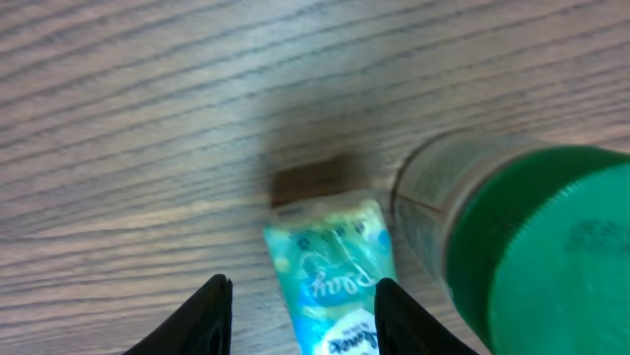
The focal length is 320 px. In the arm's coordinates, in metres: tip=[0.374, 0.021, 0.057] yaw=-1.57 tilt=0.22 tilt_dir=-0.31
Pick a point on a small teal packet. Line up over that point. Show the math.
Small teal packet: pixel (330, 266)
Going straight down, the gripper lands at: (308, 263)
Offset right in the image ≈ 0.008 m
Offset up in the image ≈ -0.001 m
Image right, in the arm's axes = (cos(yaw), sin(yaw)) = (cos(-1.57), sin(-1.57)) = (0.001, -1.000)
Image up, in the arm's axes = (-sin(yaw), cos(yaw)) = (1.000, 0.001)
Move = offset right × image right + offset up × image up = 0.008 × (0.001, -1.000) + (-0.001) × (1.000, 0.001) = (-0.001, -0.008) m
Target = tip + move = (0.374, 0.021) + (-0.001, -0.008) = (0.373, 0.013) m
Length of the move = √((-0.001)² + (-0.008)²) = 0.008 m
Lined up before the move (within 0.02 m)? 0.008 < 0.02, so yes
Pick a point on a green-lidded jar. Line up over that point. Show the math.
Green-lidded jar: pixel (532, 237)
Going straight down, the gripper lands at: (308, 263)
Offset right in the image ≈ 0.050 m
Offset up in the image ≈ 0.025 m
Image right, in the arm's axes = (cos(yaw), sin(yaw)) = (cos(-1.57), sin(-1.57)) = (0.001, -1.000)
Image up, in the arm's axes = (-sin(yaw), cos(yaw)) = (1.000, 0.001)
Move = offset right × image right + offset up × image up = 0.050 × (0.001, -1.000) + 0.025 × (1.000, 0.001) = (0.025, -0.050) m
Target = tip + move = (0.374, 0.021) + (0.025, -0.050) = (0.399, -0.029) m
Length of the move = √(0.025² + (-0.050)²) = 0.056 m
Lined up before the move (within 0.02 m)? 0.056 ≥ 0.02, so no
